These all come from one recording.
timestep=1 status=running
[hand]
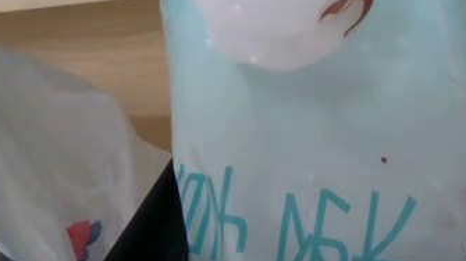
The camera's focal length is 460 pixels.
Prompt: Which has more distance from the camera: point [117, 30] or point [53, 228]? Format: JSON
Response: {"value": "point [117, 30]"}

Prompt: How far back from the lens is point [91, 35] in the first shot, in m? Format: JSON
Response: {"value_m": 0.499}

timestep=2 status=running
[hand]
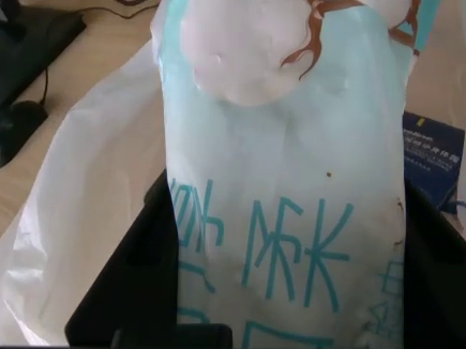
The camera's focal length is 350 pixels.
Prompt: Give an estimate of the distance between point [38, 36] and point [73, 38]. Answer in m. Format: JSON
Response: {"value_m": 0.041}

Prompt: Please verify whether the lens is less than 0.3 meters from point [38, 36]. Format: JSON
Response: {"value": false}

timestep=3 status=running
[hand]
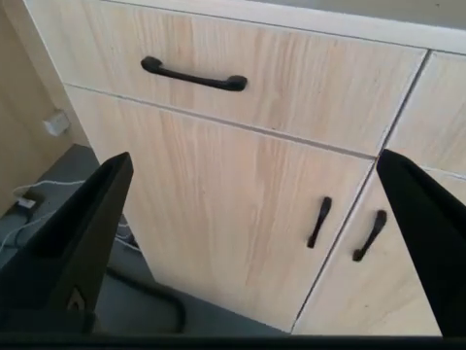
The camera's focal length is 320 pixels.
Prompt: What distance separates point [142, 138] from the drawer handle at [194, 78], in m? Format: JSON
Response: {"value_m": 0.171}

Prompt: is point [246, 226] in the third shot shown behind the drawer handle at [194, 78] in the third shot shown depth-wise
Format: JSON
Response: {"value": true}

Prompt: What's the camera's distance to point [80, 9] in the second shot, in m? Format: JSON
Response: {"value_m": 0.451}

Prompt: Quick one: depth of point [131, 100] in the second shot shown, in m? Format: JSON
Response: {"value_m": 0.154}

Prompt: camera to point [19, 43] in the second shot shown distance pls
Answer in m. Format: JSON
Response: {"value_m": 0.438}

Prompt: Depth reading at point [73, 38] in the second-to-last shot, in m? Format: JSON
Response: {"value_m": 0.426}

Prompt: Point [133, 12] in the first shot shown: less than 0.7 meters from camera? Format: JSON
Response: {"value": true}

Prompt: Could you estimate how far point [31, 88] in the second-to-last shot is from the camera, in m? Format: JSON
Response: {"value_m": 0.405}

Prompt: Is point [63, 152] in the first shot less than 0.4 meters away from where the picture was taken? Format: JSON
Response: {"value": true}

